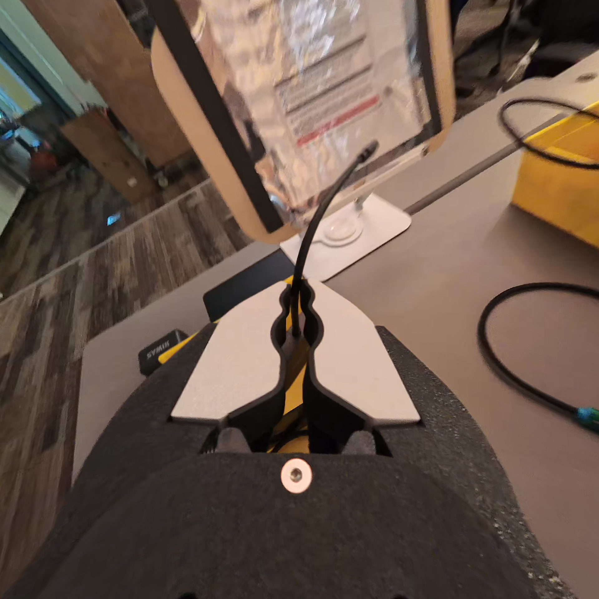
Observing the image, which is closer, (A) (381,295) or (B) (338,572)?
(B) (338,572)

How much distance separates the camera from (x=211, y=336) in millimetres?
89

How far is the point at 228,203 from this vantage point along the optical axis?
1.007 ft

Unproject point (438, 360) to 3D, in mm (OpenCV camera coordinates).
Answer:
(179, 78, 324)

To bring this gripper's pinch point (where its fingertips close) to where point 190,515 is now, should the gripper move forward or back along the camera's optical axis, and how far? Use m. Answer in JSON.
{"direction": "back", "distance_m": 0.100}

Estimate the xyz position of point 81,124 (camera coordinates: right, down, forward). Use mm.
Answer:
(-1904, -1526, 2193)

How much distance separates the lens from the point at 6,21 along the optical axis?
3.519 meters

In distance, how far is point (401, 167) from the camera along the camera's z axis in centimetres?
34.1

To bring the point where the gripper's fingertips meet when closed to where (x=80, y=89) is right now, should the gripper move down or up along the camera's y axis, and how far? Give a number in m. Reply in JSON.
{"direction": "up", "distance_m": 3.658}

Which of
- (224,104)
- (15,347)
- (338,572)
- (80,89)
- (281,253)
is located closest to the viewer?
(338,572)

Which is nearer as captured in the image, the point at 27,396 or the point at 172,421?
the point at 172,421

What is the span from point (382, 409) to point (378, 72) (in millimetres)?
388

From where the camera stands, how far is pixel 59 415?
139.8 centimetres

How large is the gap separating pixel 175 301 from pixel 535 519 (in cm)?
59.5

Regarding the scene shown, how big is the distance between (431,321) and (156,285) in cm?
189.0

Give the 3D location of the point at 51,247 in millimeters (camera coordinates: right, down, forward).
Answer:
(-2745, -577, 2776)

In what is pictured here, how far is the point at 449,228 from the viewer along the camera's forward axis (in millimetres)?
435

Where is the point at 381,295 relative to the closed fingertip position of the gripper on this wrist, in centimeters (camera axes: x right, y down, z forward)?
(13.1, 0.3, 25.6)

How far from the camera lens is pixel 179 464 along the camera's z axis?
5.1 cm

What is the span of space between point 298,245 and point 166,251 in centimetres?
186.7

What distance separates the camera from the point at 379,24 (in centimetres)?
28.0

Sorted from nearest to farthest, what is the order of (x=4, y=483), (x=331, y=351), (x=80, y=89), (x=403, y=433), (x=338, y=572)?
(x=338, y=572) → (x=403, y=433) → (x=331, y=351) → (x=4, y=483) → (x=80, y=89)

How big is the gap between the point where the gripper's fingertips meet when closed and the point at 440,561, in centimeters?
11.8

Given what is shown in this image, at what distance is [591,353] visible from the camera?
0.929 feet

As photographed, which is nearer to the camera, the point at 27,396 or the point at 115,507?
the point at 115,507

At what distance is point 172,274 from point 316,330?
6.446 feet

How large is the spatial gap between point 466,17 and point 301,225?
450.6 centimetres
